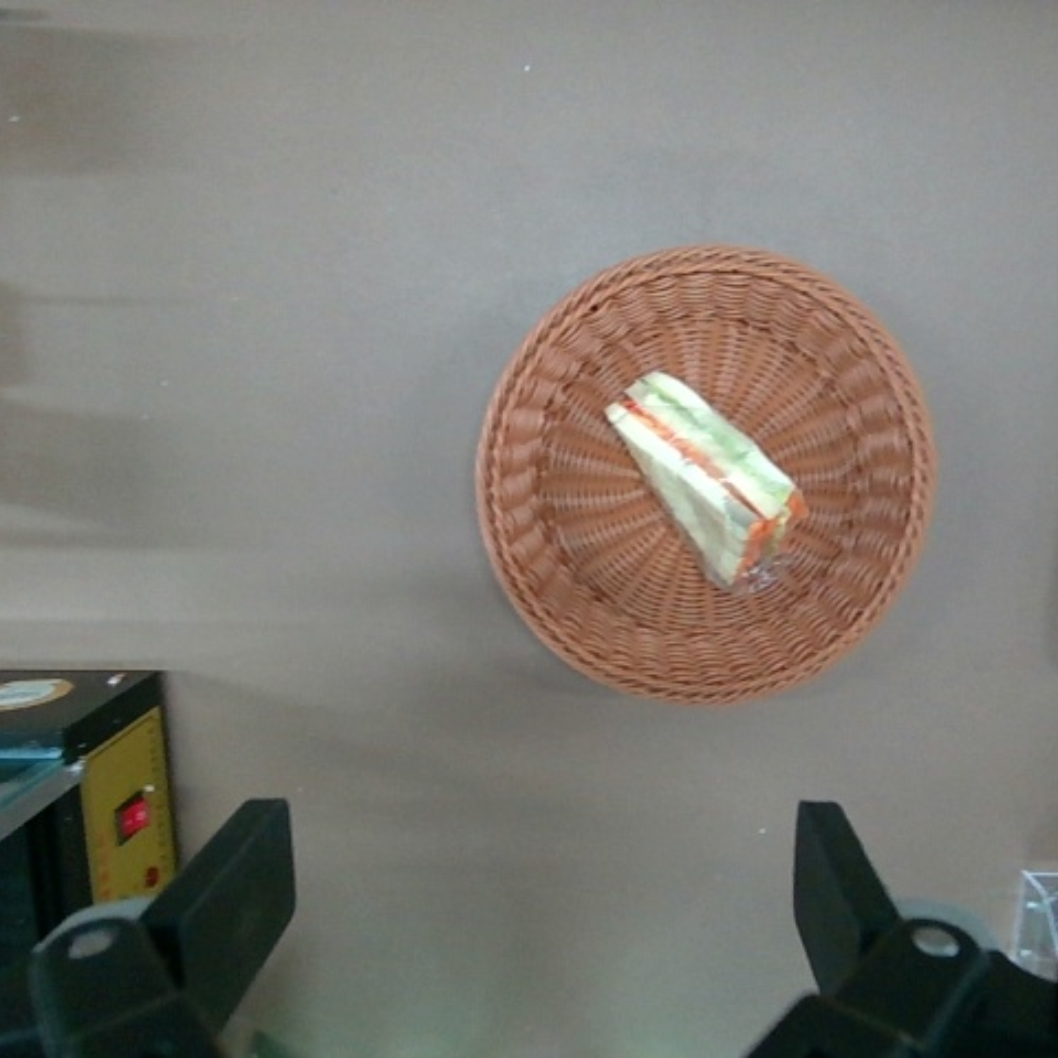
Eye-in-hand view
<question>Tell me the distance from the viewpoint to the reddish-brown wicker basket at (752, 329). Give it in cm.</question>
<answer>The z-distance from the camera to the reddish-brown wicker basket at (752, 329) is 57 cm.</answer>
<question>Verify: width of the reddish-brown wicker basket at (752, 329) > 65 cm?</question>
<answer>nope</answer>
